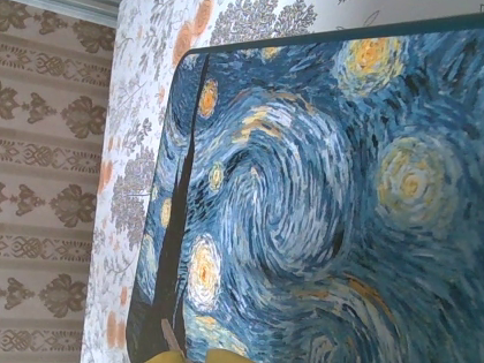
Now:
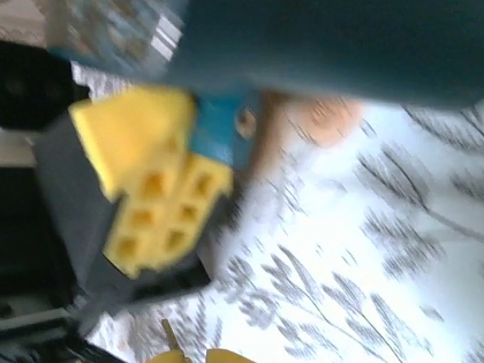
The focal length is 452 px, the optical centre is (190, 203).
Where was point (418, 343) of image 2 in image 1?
out of view
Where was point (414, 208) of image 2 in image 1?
out of view
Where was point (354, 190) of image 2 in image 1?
out of view
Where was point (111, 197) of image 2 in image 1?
out of view
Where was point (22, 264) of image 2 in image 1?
out of view
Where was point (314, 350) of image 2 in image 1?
out of view
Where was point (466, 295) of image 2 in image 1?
out of view
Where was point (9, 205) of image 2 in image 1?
out of view
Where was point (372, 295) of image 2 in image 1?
out of view
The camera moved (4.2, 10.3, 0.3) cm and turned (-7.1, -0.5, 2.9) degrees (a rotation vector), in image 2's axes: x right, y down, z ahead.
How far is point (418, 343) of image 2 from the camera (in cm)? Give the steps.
In image 1: out of view, so can't triangulate
Depth by eye ≈ 10.8 cm
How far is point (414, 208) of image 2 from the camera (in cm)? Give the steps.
In image 1: out of view, so can't triangulate
Depth by eye ≈ 11.0 cm
